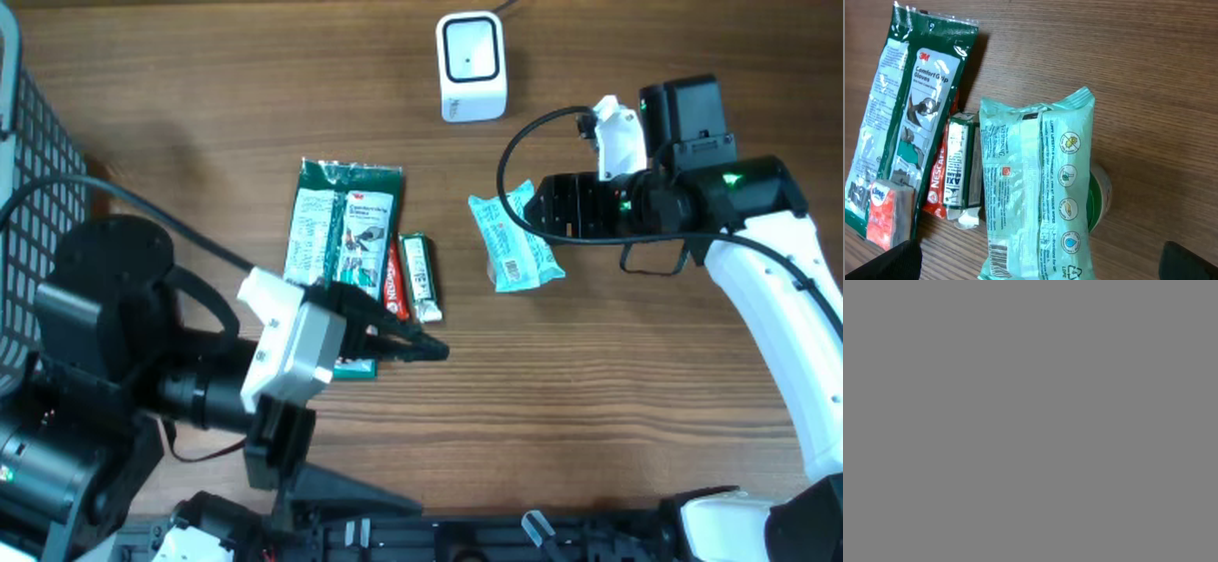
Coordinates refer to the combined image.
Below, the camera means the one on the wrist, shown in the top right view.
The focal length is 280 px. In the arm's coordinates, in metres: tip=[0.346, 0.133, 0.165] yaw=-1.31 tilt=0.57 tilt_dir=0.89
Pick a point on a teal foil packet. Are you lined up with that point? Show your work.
Teal foil packet: at (1038, 196)
Going straight down, the gripper lands at: (1084, 215)
Offset right in the image ~ -0.026 m
Offset up in the image ~ 0.010 m
Image right, in the arm's axes = (cos(yaw), sin(yaw)) = (cos(-1.31), sin(-1.31)) = (0.258, -0.966)
Image up, in the arm's axes = (-sin(yaw), cos(yaw)) = (0.966, 0.258)
Move = offset right * image right + offset up * image up = -0.026 * (0.258, -0.966) + 0.010 * (0.966, 0.258) = (0.003, 0.028) m
New position = tip + move = (0.346, 0.133) + (0.003, 0.028) = (0.349, 0.161) m
Length of the move = sqrt(0.003**2 + 0.028**2) = 0.028 m
Lined up (within 0.02 m)? 0.028 >= 0.02, so no
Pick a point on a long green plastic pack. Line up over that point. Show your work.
Long green plastic pack: at (914, 110)
Going straight down, the gripper lands at: (1084, 215)
Offset right in the image ~ -0.218 m
Offset up in the image ~ 0.087 m
Image right, in the arm's axes = (cos(yaw), sin(yaw)) = (cos(-1.31), sin(-1.31)) = (0.258, -0.966)
Image up, in the arm's axes = (-sin(yaw), cos(yaw)) = (0.966, 0.258)
Move = offset right * image right + offset up * image up = -0.218 * (0.258, -0.966) + 0.087 * (0.966, 0.258) = (0.028, 0.233) m
New position = tip + move = (0.346, 0.133) + (0.028, 0.233) = (0.374, 0.366) m
Length of the move = sqrt(0.028**2 + 0.233**2) = 0.235 m
Lined up before moving (within 0.02 m)? 0.235 >= 0.02, so no
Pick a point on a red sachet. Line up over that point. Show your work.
Red sachet: at (940, 178)
Going straight down, the gripper lands at: (1084, 215)
Offset right in the image ~ -0.182 m
Offset up in the image ~ 0.010 m
Image right, in the arm's axes = (cos(yaw), sin(yaw)) = (cos(-1.31), sin(-1.31)) = (0.258, -0.966)
Image up, in the arm's axes = (-sin(yaw), cos(yaw)) = (0.966, 0.258)
Move = offset right * image right + offset up * image up = -0.182 * (0.258, -0.966) + 0.010 * (0.966, 0.258) = (-0.037, 0.178) m
New position = tip + move = (0.346, 0.133) + (-0.037, 0.178) = (0.309, 0.311) m
Length of the move = sqrt((-0.037)**2 + 0.178**2) = 0.182 m
Lined up before moving (within 0.02 m)? 0.182 >= 0.02, so no
